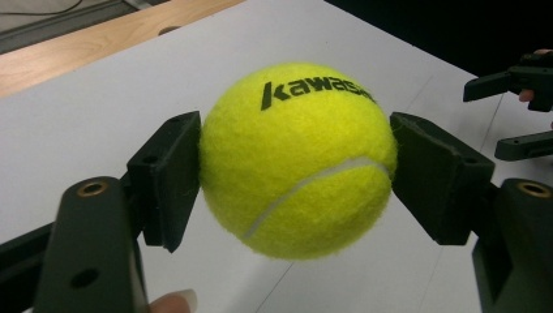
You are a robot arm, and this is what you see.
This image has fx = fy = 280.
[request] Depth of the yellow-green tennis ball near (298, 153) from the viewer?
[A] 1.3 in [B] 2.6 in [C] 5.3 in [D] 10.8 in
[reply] B
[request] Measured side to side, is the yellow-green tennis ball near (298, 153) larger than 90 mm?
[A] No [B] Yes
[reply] A
